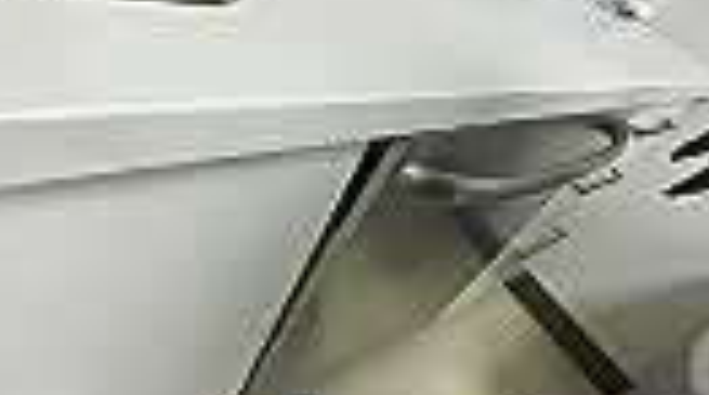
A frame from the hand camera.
Report the depth value at the point at (257, 354).
A. 684 millimetres B. 399 millimetres C. 1174 millimetres

A

Is the point at (267, 321) less than 280 millimetres away from where the picture was taken?
A. Yes B. No

B

Give me the range from the camera to the point at (489, 376).
A. 675 millimetres B. 1364 millimetres C. 2758 millimetres

B

How far is the point at (549, 240) from where the picture was taken?
A. 1318 millimetres B. 851 millimetres

A

Where along the depth axis is the point at (462, 186), counting from the camera?
A. 1650 millimetres B. 473 millimetres C. 884 millimetres

B

From where the camera stands, is the point at (441, 300) or the point at (554, 289) closer?
A. the point at (554, 289) B. the point at (441, 300)

B

I'd like to know the distance between the point at (267, 321) and the point at (257, 354).
A. 18 millimetres B. 89 millimetres C. 31 millimetres D. 53 millimetres

B

